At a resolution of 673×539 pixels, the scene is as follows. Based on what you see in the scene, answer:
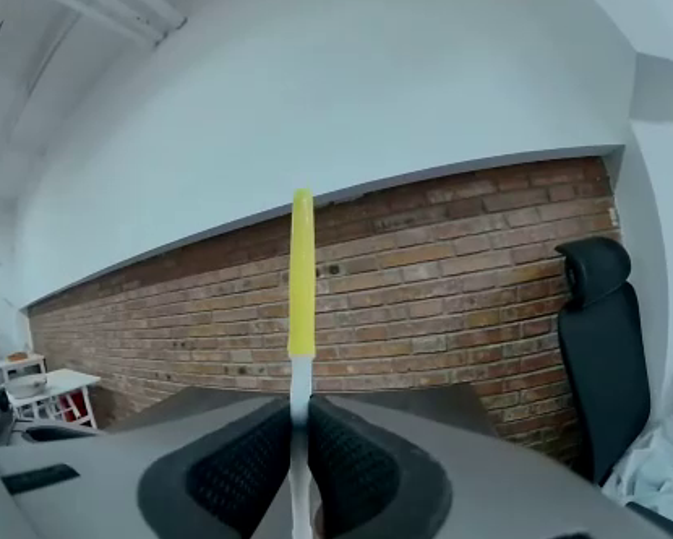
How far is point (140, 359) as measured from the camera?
1.080 meters

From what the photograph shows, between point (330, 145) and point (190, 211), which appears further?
point (190, 211)

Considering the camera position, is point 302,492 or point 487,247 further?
point 487,247

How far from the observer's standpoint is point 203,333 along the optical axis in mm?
970

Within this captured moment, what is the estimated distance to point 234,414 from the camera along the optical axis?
0.715 metres

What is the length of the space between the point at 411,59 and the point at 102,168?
5.467 ft

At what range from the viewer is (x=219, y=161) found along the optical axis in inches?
31.48

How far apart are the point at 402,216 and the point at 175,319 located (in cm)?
109.3

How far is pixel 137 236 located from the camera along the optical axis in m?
0.905

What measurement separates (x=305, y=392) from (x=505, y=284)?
825 millimetres

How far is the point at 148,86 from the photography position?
0.928 meters

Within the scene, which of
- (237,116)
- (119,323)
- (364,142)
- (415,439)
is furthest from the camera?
(119,323)

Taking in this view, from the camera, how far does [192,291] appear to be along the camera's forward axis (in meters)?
0.987

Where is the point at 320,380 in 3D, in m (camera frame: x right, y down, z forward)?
(-0.054, 0.408, 0.846)

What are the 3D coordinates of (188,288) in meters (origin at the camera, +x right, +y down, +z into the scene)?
(-0.673, 0.085, 0.993)

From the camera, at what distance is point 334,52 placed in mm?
698

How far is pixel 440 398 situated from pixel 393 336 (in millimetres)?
243

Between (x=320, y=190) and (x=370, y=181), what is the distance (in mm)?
151

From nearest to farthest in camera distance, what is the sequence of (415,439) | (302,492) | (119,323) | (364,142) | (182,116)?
(302,492), (415,439), (364,142), (182,116), (119,323)

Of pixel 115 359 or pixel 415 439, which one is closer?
pixel 415 439

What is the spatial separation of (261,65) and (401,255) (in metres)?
0.895

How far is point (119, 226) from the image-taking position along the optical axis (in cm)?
94.5

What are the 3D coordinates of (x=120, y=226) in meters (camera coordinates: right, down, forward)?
(-1.070, -0.224, 0.940)
